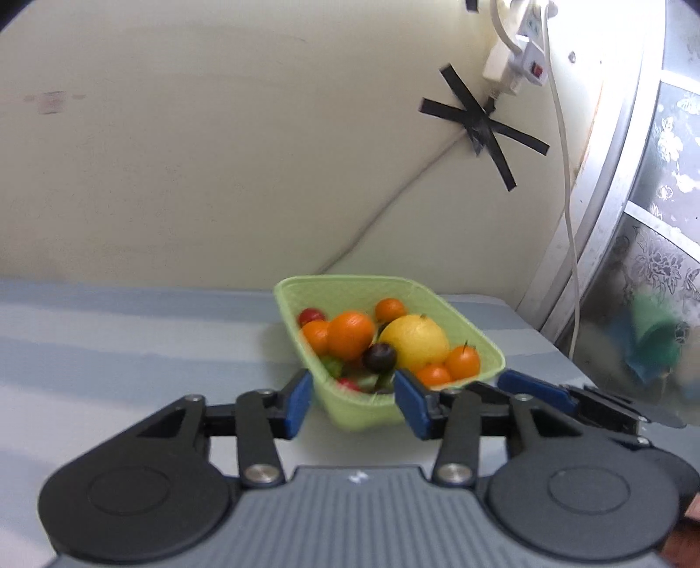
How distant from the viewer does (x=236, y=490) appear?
0.175 feet

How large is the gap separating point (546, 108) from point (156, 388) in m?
0.57

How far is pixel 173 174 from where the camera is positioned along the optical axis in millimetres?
269

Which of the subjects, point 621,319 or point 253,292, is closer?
point 253,292

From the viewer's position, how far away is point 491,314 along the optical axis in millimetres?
455

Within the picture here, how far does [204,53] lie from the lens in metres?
0.21

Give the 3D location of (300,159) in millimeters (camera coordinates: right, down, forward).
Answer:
(-60, -145, 309)

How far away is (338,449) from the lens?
212 millimetres

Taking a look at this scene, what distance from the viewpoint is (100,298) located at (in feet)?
0.90

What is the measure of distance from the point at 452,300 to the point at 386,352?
24.7 cm

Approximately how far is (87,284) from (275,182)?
255 mm

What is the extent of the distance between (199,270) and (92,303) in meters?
0.13

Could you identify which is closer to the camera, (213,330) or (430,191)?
(213,330)

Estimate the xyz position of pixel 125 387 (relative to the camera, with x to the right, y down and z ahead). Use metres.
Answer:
(-0.179, 0.067, 0.198)

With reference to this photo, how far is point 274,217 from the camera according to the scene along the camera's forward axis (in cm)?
33.5

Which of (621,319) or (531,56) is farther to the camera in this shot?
(621,319)

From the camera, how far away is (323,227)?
36.2 cm

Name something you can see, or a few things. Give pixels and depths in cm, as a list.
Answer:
- dark purple plum (381, 356): 24.3 cm
- yellow citrus (416, 339): 25.9 cm
- light green plastic basket (492, 350): 27.4 cm
